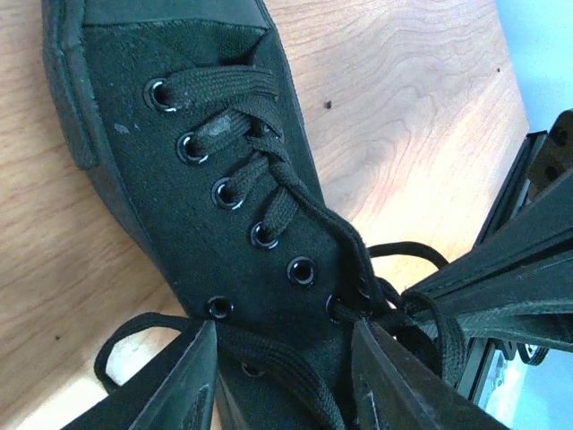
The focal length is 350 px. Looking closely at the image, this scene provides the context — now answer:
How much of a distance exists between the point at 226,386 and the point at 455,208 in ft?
0.903

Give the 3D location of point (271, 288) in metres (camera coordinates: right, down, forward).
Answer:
(-0.003, 0.022, 0.105)

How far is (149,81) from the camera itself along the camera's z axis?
9.4cm

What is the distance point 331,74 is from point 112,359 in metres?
0.189

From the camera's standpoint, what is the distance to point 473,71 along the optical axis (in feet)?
1.262

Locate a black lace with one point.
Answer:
(296,363)

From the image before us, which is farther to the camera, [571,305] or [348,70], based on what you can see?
[348,70]

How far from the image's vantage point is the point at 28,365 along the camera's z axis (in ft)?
0.339

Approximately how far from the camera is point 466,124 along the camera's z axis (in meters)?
0.356

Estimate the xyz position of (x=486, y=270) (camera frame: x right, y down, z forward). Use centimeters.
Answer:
(6.5, 1.7, 11.1)

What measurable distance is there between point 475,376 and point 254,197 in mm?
306

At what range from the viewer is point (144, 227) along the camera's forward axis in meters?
0.101

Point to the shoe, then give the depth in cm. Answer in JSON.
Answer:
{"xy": [197, 205], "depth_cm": 10.1}

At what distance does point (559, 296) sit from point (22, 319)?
0.514ft

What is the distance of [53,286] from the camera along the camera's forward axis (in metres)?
0.109

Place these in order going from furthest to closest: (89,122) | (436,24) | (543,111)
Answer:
(543,111)
(436,24)
(89,122)

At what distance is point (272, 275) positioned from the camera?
0.106m

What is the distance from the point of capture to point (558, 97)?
1.756 ft

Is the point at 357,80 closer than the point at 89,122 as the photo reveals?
No
